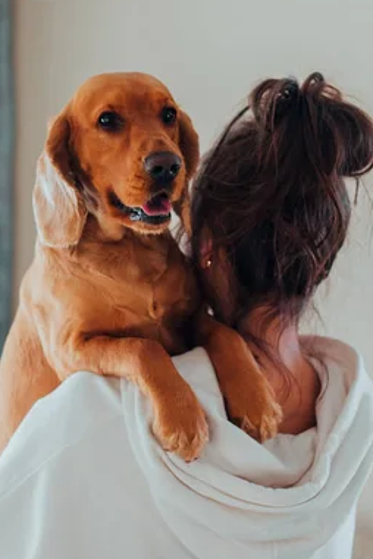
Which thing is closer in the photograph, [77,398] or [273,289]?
[77,398]

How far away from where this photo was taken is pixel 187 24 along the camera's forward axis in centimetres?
243

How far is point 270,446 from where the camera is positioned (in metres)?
1.03

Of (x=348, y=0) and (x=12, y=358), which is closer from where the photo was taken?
(x=12, y=358)

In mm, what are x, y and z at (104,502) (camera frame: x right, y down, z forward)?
(-83, 229, 930)

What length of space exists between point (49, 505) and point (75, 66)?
6.58 feet

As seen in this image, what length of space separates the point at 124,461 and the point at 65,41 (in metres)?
2.05

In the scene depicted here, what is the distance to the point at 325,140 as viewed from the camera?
107 centimetres

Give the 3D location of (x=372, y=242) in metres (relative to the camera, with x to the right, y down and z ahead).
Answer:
(0.42, -0.08, 2.07)

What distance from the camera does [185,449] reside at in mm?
923

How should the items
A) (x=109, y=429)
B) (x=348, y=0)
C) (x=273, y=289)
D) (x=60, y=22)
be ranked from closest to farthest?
1. (x=109, y=429)
2. (x=273, y=289)
3. (x=348, y=0)
4. (x=60, y=22)

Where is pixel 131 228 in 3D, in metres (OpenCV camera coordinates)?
(-0.07, -0.06, 1.16)

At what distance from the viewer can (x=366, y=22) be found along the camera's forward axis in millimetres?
2087

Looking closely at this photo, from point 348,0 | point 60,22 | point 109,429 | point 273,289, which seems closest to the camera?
point 109,429

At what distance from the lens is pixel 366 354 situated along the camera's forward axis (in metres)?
2.13

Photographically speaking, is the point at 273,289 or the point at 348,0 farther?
the point at 348,0

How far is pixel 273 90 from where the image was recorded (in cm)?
109

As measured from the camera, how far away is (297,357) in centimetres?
115

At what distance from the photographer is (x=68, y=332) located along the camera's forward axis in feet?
3.77

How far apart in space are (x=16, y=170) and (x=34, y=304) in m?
1.74

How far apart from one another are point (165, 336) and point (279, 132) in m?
0.31

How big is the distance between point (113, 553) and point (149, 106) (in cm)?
58

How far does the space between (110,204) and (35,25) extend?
184 centimetres
